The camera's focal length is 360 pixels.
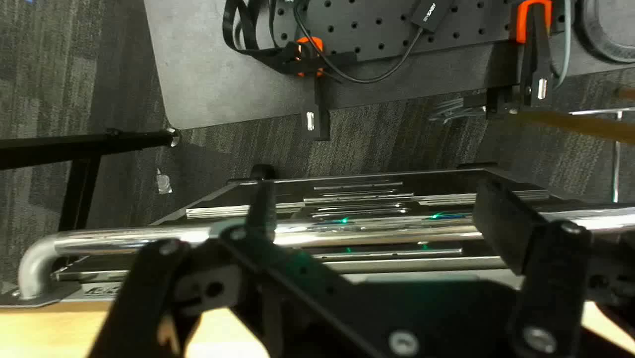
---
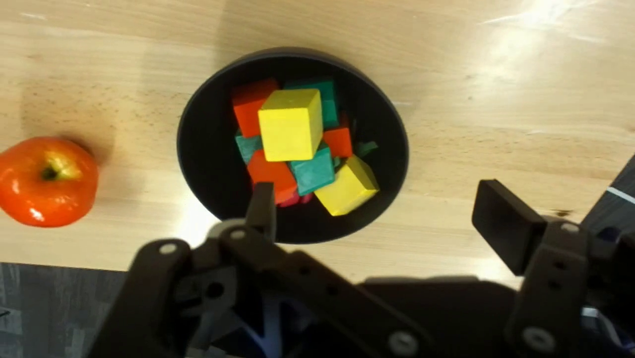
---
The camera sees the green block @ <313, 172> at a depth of 27 cm.
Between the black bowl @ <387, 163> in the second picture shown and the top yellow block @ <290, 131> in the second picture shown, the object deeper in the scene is the black bowl.
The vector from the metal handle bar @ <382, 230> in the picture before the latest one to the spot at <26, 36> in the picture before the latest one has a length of 154 cm.
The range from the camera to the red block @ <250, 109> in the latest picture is 26 cm.
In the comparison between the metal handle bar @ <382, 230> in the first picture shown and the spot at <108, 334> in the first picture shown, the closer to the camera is the spot at <108, 334> in the first picture shown.
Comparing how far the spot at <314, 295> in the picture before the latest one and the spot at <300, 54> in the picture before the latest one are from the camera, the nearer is the spot at <314, 295> in the picture before the latest one.
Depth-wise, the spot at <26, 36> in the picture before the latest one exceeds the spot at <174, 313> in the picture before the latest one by 119 cm.
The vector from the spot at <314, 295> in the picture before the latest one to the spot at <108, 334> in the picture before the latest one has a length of 4 cm.
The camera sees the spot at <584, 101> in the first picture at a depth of 105 cm.
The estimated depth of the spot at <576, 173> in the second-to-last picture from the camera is 110 cm.
